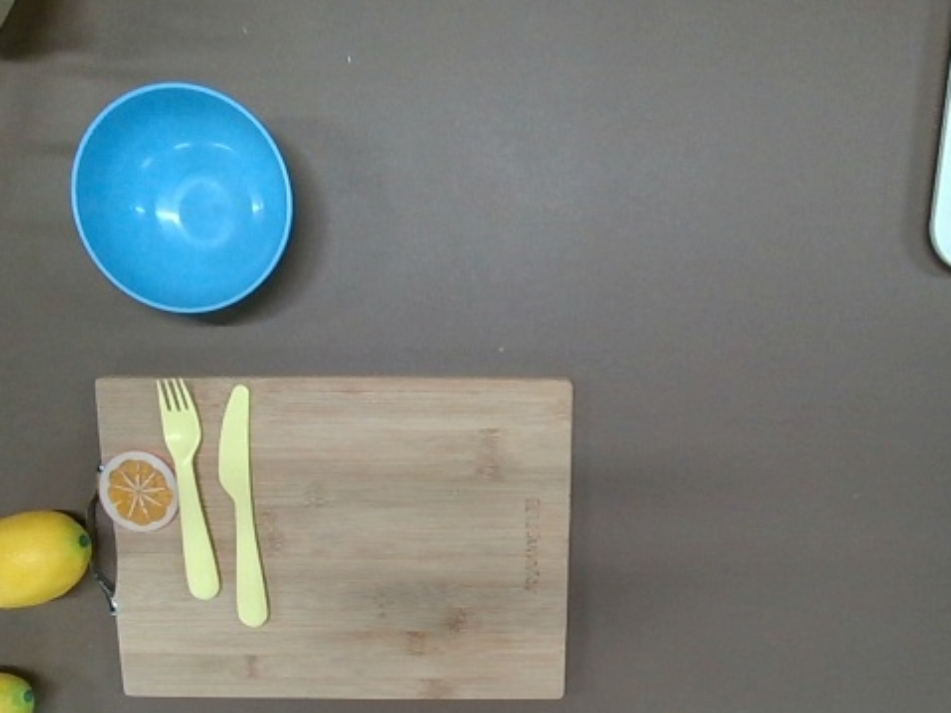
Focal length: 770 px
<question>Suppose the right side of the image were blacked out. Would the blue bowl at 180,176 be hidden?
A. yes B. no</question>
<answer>B.</answer>
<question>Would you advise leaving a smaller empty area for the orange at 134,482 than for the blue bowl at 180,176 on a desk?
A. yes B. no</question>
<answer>A.</answer>
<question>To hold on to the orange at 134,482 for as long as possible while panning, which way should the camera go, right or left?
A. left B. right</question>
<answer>A.</answer>
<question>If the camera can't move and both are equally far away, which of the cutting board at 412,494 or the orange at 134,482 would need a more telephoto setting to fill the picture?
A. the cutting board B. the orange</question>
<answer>B.</answer>
